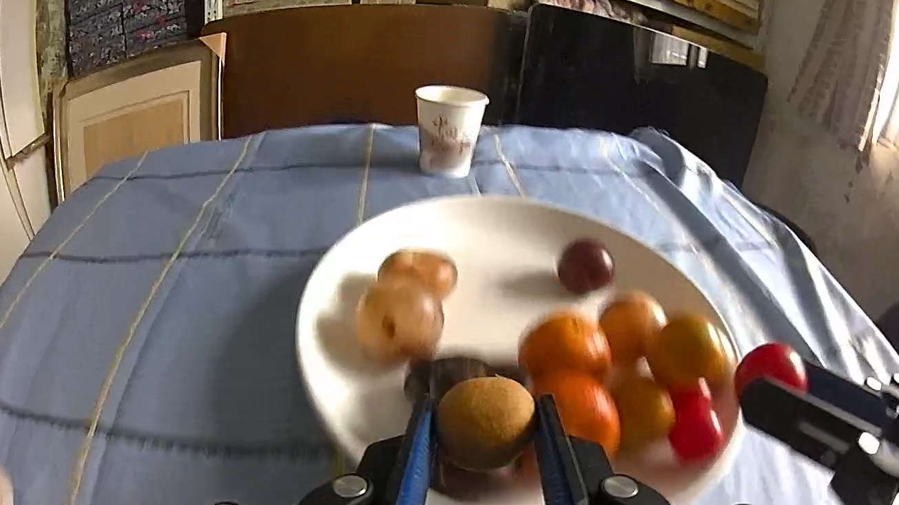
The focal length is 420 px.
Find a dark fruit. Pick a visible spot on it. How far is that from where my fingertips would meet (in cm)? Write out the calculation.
Where the fingertips would meet: pixel (483, 414), depth ≈ 13.1 cm
Dark fruit: pixel (586, 268), depth ≈ 27.2 cm
Ahead = object depth − fingertip depth = 27.2 − 13.1 = 14.1 cm
Right of the fingertips ≈ 6.8 cm
Down from the fingertips ≈ -5.8 cm
Distance = √(ahead² + right² + down²) = √(14.1² + 6.8² + (-5.8)²) = 16.7 cm
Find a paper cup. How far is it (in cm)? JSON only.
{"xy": [449, 113], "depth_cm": 37.4}
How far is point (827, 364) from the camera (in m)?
0.28
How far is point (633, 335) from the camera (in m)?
0.23
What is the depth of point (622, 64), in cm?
107.5
